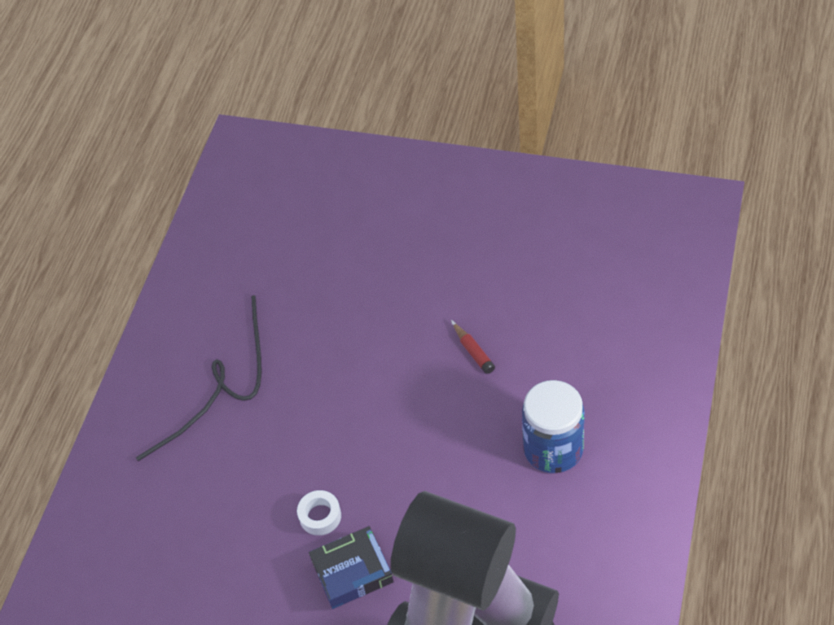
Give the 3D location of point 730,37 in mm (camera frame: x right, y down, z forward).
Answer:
(759, -668, 3372)

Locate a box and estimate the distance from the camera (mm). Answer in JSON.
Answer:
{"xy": [351, 567], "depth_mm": 1646}

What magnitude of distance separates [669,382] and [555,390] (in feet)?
0.653

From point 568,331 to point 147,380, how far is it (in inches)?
22.25

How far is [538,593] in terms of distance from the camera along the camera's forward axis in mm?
1486

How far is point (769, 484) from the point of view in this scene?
2670 millimetres

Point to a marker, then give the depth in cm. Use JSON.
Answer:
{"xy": [474, 350], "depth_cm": 182.3}

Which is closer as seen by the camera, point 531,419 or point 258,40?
point 531,419

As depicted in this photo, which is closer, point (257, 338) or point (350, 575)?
point (350, 575)

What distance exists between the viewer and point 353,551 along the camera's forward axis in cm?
165.8

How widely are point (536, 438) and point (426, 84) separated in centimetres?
184.6

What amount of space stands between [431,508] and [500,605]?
19.8 centimetres

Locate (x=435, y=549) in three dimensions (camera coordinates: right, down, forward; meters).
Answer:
(0.015, 0.196, 1.149)

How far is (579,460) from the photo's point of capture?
1727 mm

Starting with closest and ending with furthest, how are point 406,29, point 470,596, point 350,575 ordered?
1. point 470,596
2. point 350,575
3. point 406,29

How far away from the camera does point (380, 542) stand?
1.692 meters

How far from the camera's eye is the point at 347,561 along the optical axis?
1.650 metres

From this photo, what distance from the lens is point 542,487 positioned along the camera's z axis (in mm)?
1716

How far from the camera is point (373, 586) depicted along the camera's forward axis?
1.644 metres
